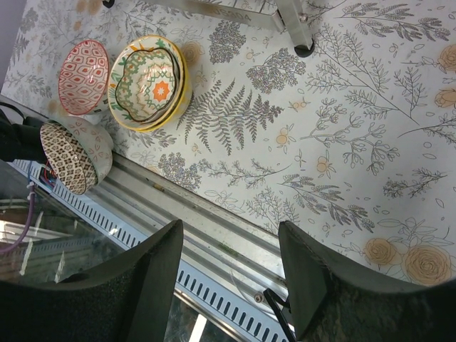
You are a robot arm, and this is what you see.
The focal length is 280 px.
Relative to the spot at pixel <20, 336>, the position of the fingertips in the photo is higher.
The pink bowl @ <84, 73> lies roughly 0.428 m from the fingertips.
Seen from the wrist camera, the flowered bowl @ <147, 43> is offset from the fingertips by 0.108 m to the left.
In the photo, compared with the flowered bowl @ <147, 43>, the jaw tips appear lower.
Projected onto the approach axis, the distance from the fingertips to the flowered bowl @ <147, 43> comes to 0.279 m.
